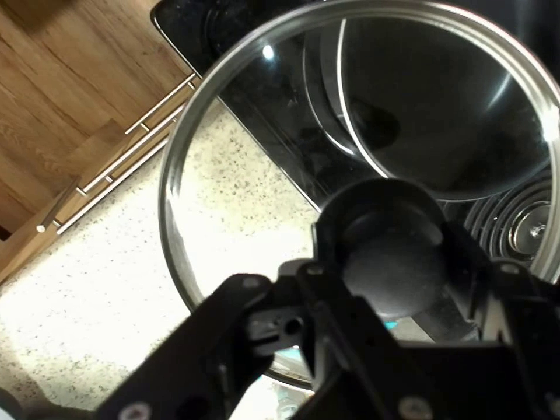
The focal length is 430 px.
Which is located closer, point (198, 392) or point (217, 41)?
point (198, 392)

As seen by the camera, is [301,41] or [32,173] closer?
[301,41]

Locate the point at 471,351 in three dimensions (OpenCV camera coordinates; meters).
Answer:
(0.042, 0.031, 0.092)

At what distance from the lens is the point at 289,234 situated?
45.6 cm

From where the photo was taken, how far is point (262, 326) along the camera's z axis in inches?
4.53

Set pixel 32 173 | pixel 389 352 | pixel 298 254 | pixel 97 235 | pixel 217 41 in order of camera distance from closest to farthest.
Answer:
pixel 389 352 → pixel 217 41 → pixel 97 235 → pixel 298 254 → pixel 32 173

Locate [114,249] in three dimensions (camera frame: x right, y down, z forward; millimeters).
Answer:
(-165, 40, 443)

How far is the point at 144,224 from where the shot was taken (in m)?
0.434

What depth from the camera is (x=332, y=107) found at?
1.138 ft

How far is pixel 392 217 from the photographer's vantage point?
0.483 ft

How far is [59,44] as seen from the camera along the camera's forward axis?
3.674ft

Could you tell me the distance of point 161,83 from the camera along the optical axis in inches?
46.63

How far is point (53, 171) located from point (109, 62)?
357mm

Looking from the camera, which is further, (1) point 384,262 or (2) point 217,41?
(2) point 217,41

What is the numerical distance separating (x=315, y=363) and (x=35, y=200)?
1.384m

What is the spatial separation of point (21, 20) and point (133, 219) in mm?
942

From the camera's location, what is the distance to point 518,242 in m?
0.431

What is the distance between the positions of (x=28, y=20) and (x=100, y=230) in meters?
0.924

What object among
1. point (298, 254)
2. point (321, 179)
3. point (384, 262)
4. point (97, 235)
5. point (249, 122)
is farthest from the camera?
point (298, 254)

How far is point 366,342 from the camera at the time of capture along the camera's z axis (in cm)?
8.7

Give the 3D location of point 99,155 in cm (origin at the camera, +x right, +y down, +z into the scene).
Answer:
(-50.8, -15.5, 125.5)

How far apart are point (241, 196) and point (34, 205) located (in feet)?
3.598

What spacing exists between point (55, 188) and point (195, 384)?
1.357m
